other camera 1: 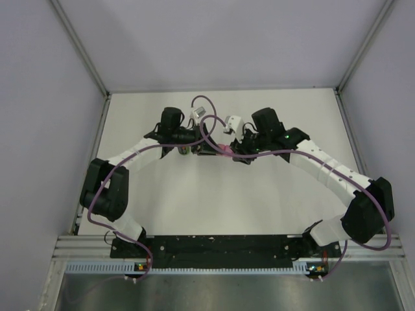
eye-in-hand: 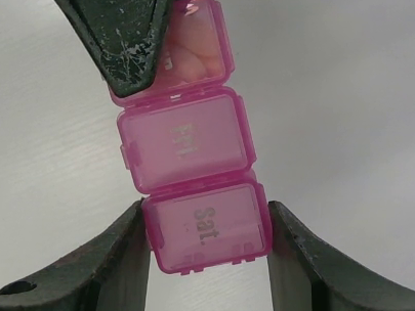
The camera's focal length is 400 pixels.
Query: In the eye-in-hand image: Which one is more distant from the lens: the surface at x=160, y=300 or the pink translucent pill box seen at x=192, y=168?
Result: surface at x=160, y=300
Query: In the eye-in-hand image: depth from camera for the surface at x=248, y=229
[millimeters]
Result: 127
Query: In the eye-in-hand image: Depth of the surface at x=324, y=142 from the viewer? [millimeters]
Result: 312
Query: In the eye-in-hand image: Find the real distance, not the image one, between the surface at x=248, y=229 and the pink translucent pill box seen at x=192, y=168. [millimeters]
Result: 26
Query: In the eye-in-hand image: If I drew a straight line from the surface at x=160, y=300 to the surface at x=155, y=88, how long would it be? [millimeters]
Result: 235
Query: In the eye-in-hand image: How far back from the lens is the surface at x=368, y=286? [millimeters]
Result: 74
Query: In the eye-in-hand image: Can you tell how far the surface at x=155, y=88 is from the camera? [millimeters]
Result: 124
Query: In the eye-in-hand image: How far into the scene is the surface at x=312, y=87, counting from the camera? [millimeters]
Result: 310
